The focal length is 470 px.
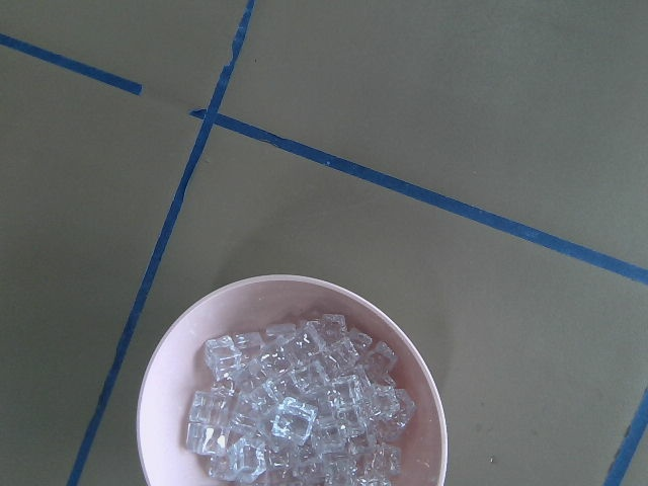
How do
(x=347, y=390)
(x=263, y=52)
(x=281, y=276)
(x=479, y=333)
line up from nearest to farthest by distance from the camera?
(x=281, y=276)
(x=347, y=390)
(x=479, y=333)
(x=263, y=52)

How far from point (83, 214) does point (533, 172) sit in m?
0.389

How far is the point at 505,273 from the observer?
36.1 cm

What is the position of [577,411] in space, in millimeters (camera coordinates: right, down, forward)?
(189, 128, 350)

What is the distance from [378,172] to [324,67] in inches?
3.92

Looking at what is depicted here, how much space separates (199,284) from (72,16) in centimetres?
27.9

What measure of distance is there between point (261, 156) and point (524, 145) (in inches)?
8.31

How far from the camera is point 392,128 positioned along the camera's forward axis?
1.242 ft

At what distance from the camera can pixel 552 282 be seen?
355 millimetres

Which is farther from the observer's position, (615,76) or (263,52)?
(263,52)

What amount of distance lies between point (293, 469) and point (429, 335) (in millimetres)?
144

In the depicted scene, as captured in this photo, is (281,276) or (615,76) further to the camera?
(615,76)

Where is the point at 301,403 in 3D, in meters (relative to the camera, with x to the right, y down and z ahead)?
(-0.017, 0.114, 0.330)

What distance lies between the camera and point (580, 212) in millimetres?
352

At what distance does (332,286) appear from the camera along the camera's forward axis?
0.954 ft

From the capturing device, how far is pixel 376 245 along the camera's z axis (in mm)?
380

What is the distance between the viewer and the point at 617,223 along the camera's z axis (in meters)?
0.347

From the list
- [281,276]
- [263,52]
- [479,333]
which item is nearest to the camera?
[281,276]

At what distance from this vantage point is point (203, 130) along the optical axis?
1.342ft

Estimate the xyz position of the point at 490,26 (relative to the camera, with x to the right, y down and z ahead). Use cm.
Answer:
(12.9, -16.8, 36.5)

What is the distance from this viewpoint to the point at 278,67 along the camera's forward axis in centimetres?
39.7

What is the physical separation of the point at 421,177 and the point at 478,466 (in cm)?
22.9

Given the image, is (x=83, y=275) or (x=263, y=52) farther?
(x=83, y=275)
